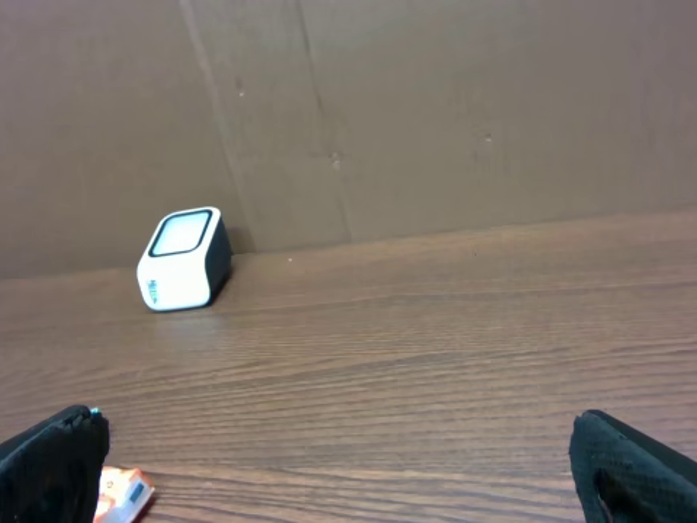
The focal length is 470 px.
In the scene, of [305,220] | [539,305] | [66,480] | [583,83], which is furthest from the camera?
[305,220]

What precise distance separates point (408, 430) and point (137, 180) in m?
0.56

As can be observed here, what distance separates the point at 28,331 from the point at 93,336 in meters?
0.12

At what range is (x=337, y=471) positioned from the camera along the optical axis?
12.27 inches

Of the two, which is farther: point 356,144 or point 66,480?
point 356,144

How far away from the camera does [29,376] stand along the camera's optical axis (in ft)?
1.66

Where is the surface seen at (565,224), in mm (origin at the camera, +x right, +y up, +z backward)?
(263, 45, -569)

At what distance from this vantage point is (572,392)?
1.088 feet

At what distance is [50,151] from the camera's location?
0.70 meters

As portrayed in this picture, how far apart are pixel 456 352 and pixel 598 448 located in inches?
12.46

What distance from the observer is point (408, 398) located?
36.0cm

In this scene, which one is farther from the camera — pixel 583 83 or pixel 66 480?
pixel 583 83

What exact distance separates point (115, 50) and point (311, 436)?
55.2 cm

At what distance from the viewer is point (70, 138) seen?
68.4 centimetres

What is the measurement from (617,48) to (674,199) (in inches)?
7.50

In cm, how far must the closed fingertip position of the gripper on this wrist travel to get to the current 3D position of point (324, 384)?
31.0

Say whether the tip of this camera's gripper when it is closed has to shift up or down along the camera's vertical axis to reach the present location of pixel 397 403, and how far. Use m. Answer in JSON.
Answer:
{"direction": "down", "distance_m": 0.073}

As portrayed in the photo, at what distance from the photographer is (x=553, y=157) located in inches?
21.88

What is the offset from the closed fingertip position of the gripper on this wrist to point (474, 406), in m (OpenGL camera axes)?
(0.091, -0.070, -0.244)

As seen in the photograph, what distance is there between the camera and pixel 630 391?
12.70 inches

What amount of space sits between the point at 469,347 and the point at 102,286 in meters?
0.56

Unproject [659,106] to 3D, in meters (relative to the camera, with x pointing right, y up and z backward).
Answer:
(0.340, 0.169, -0.509)

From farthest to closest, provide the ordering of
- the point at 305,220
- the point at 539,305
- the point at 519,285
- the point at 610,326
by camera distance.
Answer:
1. the point at 305,220
2. the point at 519,285
3. the point at 539,305
4. the point at 610,326

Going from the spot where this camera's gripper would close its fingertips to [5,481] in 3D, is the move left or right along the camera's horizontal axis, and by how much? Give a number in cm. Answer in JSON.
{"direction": "left", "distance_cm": 4.8}

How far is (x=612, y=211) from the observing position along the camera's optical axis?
570 millimetres

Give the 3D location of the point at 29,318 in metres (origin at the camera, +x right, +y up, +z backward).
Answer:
(-0.442, -0.080, -0.647)

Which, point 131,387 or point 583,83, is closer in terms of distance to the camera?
point 131,387
